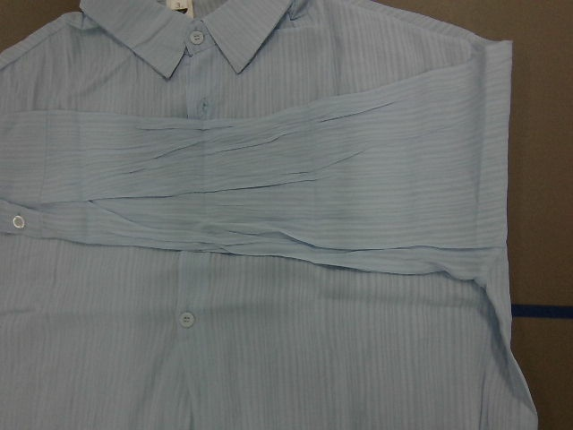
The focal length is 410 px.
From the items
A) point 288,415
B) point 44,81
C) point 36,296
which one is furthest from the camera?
point 44,81

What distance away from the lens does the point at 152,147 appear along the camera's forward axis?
374mm

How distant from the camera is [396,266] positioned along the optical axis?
33.8cm

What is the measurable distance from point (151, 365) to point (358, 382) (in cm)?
17.1

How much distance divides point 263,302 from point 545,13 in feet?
1.157

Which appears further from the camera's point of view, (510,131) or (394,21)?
(394,21)

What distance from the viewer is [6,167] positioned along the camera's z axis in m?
0.384

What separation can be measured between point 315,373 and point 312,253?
3.77 inches

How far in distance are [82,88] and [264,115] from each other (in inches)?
6.93

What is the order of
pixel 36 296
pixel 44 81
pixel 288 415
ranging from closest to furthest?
pixel 288 415
pixel 36 296
pixel 44 81

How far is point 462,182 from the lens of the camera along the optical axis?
342 mm

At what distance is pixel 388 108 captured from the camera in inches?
14.23

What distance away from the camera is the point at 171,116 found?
1.238ft

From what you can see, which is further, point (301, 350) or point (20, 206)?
point (20, 206)

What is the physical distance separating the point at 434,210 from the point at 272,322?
16.3 centimetres

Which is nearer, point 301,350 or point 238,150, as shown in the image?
point 301,350

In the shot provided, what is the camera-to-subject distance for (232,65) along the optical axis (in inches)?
14.91

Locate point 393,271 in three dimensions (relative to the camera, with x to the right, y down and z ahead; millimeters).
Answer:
(86, 47, 338)

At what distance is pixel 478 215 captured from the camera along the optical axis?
13.11 inches

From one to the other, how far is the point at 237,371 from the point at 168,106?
241 millimetres

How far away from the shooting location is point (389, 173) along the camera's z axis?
0.352 metres

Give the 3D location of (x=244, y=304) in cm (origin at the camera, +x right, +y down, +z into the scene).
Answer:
(-3.6, 7.5, 34.4)

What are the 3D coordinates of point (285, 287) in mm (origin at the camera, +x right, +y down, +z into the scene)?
(-2, 61, 344)
